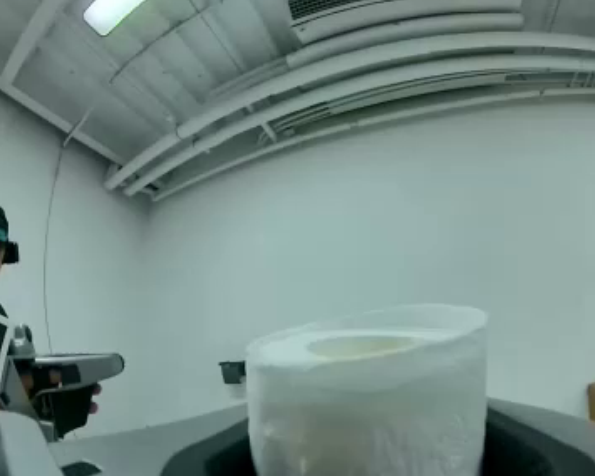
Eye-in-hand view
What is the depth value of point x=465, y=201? Its depth is about 1.24 m.
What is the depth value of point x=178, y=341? About 1.89 m.
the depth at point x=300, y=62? Point x=300, y=62 sits about 1.39 m away.
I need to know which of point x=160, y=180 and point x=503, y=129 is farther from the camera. Looks like point x=160, y=180.
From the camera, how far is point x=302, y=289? The camera is 1.53 m from point x=302, y=289.
